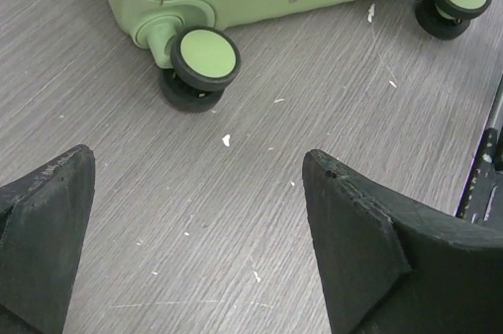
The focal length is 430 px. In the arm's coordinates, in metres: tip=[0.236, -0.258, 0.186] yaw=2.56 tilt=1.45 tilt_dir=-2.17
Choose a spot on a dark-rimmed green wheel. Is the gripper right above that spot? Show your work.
Dark-rimmed green wheel: pixel (203, 50)
Spot straight below the gripper: (157, 266)
Offset right in the picture: about 0.021 m
Offset up in the picture: about 0.148 m
Picture right, in the arm's axes = (cos(yaw), sin(yaw)) = (cos(2.56), sin(2.56)) = (-0.836, 0.549)
Picture up, in the arm's axes = (-sin(yaw), cos(yaw)) = (-0.549, -0.836)
Move = offset right * picture right + offset up * picture up = 0.021 * (-0.836, 0.549) + 0.148 * (-0.549, -0.836) = (-0.099, -0.112) m
New position = tip + move = (0.236, -0.258) + (-0.099, -0.112) = (0.137, -0.370) m
Length of the move = sqrt((-0.099)^2 + (-0.112)^2) = 0.149 m
Lined up (within 0.02 m)? 0.149 >= 0.02, so no
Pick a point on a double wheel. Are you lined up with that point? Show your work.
Double wheel: pixel (194, 82)
Spot straight below the gripper: (157, 266)
Offset right in the picture: about 0.016 m
Offset up in the picture: about 0.121 m
Picture right, in the arm's axes = (cos(yaw), sin(yaw)) = (cos(2.56), sin(2.56)) = (-0.836, 0.549)
Picture up, in the arm's axes = (-sin(yaw), cos(yaw)) = (-0.549, -0.836)
Move = offset right * picture right + offset up * picture up = 0.016 * (-0.836, 0.549) + 0.121 * (-0.549, -0.836) = (-0.080, -0.092) m
New position = tip + move = (0.236, -0.258) + (-0.080, -0.092) = (0.156, -0.350) m
Length of the move = sqrt((-0.080)^2 + (-0.092)^2) = 0.122 m
Lined up (within 0.02 m)? 0.122 >= 0.02, so no
